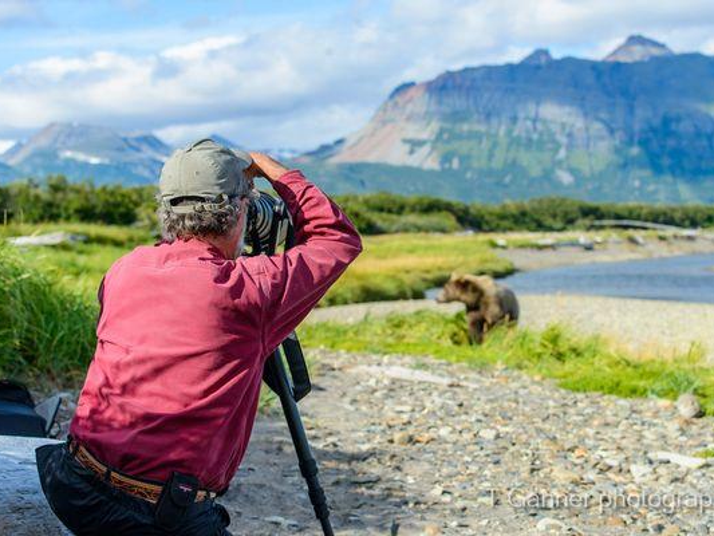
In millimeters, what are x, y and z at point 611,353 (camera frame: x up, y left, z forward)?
(-1115, -3335, 12545)

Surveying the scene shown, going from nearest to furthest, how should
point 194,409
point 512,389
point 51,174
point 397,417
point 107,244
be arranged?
point 194,409 < point 397,417 < point 512,389 < point 107,244 < point 51,174

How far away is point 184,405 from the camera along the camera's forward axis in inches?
108

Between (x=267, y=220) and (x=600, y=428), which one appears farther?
(x=600, y=428)

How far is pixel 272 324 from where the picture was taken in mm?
2829

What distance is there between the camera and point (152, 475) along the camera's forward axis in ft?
9.06

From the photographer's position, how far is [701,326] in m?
24.9

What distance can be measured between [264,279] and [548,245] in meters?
72.5

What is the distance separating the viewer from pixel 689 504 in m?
6.42

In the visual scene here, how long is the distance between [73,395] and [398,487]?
2727 mm

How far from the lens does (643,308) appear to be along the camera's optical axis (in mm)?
30517

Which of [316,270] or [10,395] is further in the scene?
[10,395]

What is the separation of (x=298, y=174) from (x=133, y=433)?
96 cm

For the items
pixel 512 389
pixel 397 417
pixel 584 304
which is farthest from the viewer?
pixel 584 304

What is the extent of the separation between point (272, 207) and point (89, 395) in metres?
0.81

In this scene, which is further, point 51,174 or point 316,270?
point 51,174

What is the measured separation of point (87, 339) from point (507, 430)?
12.2 feet

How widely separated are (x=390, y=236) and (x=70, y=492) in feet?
234

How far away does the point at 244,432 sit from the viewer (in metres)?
2.92

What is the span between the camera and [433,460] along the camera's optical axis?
7.35m

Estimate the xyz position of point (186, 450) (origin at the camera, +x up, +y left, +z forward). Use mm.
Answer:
(-521, 484, 2747)

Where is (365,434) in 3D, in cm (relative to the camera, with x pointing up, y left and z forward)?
(-139, -7, 800)

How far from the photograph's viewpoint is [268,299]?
276cm
